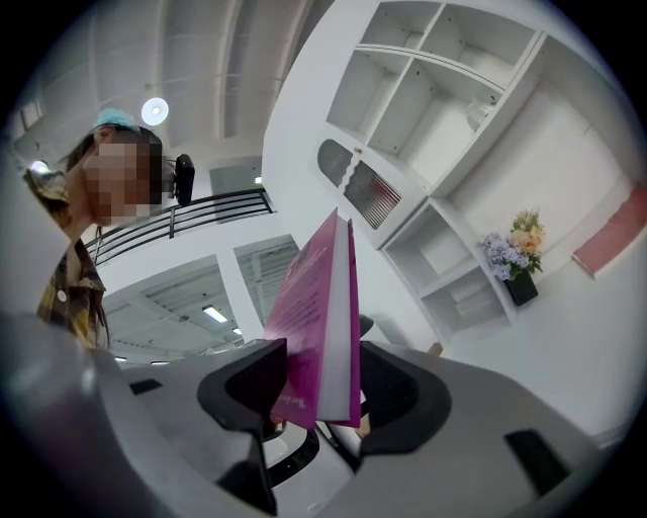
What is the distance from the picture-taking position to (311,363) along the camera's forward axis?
0.09m

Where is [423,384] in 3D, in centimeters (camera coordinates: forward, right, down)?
(4.5, 4.0, 5.1)

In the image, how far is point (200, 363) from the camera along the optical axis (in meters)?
0.06

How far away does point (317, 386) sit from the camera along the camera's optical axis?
7.3 centimetres

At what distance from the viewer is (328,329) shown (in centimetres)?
9.6

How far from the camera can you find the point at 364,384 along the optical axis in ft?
0.29

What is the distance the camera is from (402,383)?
0.183 feet

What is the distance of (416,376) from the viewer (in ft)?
0.17

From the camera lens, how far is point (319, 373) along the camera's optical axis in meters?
0.08

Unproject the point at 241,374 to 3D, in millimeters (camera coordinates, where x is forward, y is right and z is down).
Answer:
(56, -38, 54)

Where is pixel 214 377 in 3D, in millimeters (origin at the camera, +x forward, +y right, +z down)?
(47, -46, 51)

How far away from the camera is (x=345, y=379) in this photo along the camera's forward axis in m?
0.08
